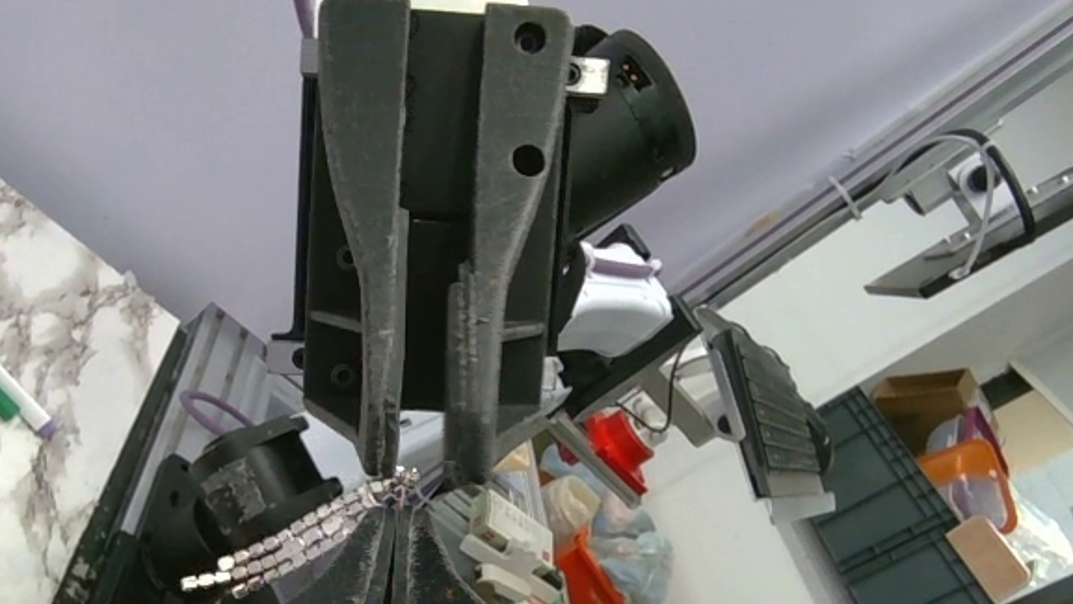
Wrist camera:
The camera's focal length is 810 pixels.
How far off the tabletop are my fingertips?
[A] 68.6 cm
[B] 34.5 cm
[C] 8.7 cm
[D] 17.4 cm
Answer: [B]
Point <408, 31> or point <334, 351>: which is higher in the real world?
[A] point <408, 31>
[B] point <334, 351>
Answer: [A]
